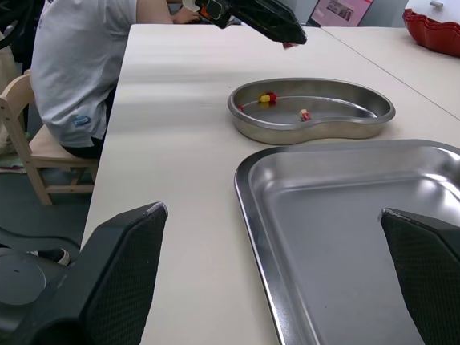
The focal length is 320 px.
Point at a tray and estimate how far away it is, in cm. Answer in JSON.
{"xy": [345, 110], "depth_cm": 37.6}
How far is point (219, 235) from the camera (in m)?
0.211
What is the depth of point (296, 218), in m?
0.228
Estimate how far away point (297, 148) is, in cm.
25.9
